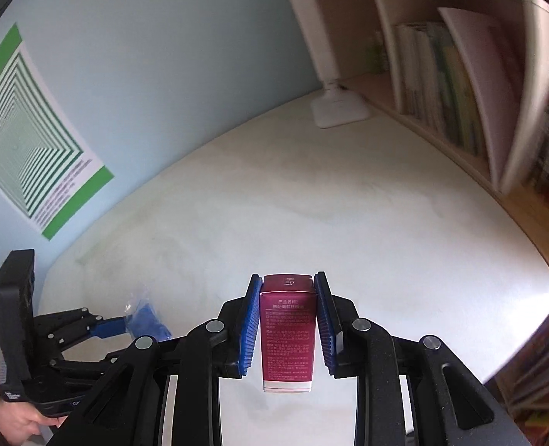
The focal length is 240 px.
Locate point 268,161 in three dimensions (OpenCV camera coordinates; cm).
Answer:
(-1.1, -11.4, 43.2)

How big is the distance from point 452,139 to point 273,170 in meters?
0.320

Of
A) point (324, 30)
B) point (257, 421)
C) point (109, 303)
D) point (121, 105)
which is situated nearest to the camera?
point (257, 421)

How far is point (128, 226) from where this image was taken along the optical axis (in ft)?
1.661

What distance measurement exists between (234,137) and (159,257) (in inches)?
13.21

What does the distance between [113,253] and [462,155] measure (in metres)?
0.727

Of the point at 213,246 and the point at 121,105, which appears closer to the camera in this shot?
the point at 213,246

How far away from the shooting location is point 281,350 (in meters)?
0.101

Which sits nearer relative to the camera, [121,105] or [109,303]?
[109,303]

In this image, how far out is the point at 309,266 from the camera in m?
0.275

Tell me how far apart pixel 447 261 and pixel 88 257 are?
0.801m

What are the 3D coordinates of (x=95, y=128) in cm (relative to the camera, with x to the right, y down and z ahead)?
(-49.3, -25.3, 46.8)

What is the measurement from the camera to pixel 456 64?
0.190 meters

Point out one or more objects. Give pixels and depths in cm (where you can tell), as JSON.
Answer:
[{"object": "dark red carton", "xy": [287, 331], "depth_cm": 10.2}, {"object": "green striped poster", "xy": [26, 138]}]

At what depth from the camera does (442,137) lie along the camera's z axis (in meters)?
0.305

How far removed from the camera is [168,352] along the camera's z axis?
0.069 meters

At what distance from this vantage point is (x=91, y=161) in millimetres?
524

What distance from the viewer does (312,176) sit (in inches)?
14.35
